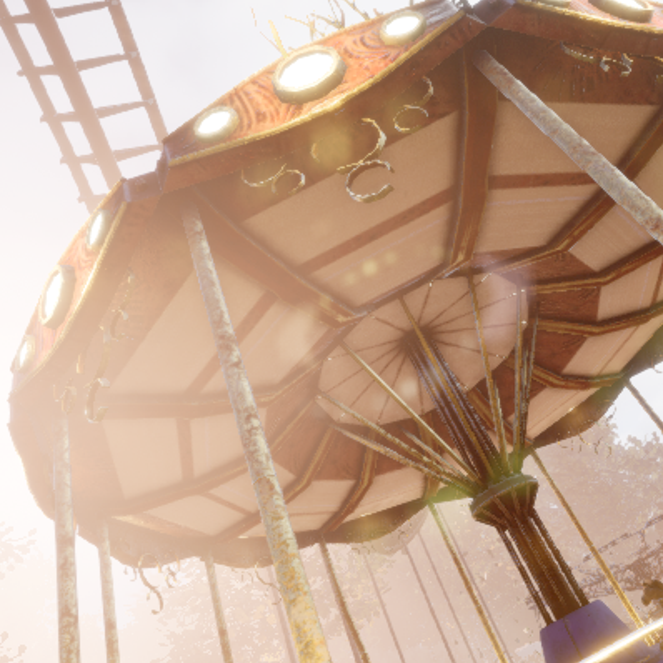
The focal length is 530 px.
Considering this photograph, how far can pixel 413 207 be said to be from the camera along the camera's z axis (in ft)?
12.0

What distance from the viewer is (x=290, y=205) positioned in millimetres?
3359

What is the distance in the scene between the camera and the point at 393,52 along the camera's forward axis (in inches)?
109

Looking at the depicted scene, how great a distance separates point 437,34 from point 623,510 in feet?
280

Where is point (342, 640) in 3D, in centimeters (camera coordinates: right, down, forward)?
(186, 4295, 7565)

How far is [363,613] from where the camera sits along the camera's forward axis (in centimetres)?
3917

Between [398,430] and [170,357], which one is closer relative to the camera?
[170,357]

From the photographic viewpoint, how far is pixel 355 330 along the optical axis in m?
5.33

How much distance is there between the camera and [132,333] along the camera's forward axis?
3.82 m

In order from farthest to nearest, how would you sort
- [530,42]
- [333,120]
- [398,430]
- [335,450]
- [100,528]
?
[398,430] → [335,450] → [100,528] → [530,42] → [333,120]

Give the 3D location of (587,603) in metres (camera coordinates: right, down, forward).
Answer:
(2.18, 2.31, 4.38)

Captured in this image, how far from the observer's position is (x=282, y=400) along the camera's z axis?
533 cm

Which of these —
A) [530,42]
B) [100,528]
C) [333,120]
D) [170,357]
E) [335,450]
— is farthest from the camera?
[335,450]

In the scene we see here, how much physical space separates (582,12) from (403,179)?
4.57 ft

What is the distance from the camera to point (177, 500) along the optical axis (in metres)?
5.64

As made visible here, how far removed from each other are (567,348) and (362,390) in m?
2.68

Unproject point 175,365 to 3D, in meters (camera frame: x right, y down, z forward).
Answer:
(-1.14, 0.25, 4.14)

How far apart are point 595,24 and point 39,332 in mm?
3905

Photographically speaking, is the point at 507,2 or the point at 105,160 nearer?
the point at 507,2

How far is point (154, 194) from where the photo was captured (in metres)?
3.03

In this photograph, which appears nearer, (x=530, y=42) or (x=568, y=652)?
(x=530, y=42)

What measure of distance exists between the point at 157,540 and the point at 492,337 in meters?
4.67

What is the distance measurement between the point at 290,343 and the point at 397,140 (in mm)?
1891
